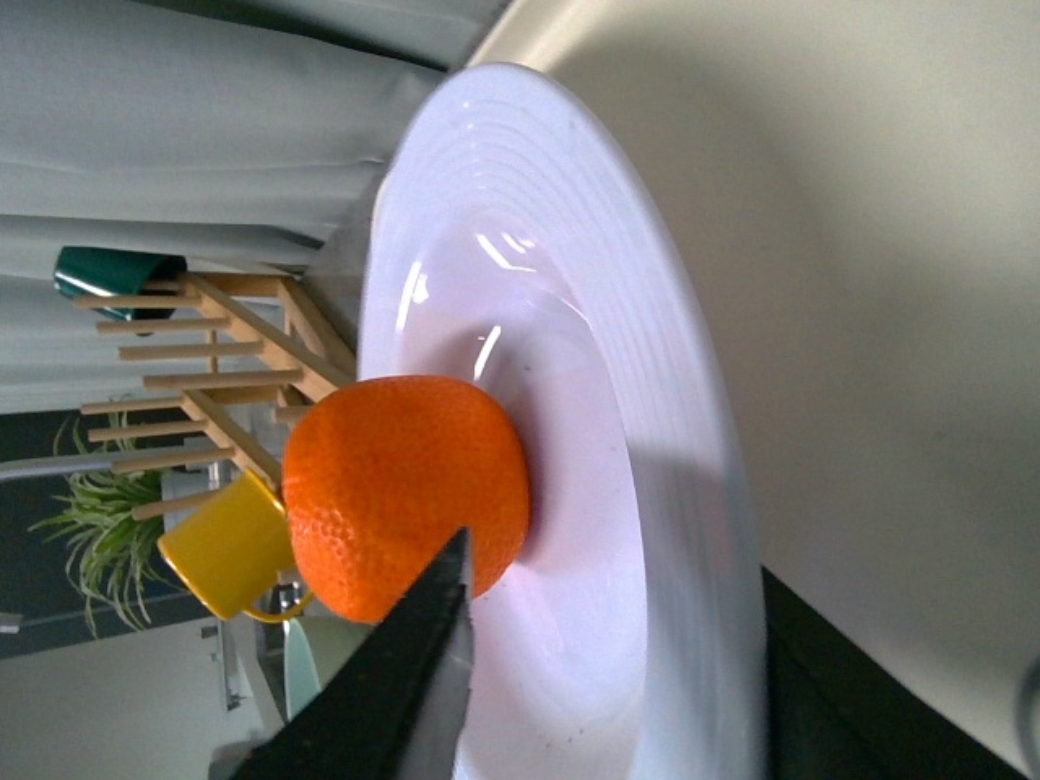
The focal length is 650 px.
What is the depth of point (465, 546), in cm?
9.6
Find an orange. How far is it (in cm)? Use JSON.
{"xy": [398, 462], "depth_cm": 16.9}
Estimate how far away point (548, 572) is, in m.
0.19
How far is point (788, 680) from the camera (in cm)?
8.0
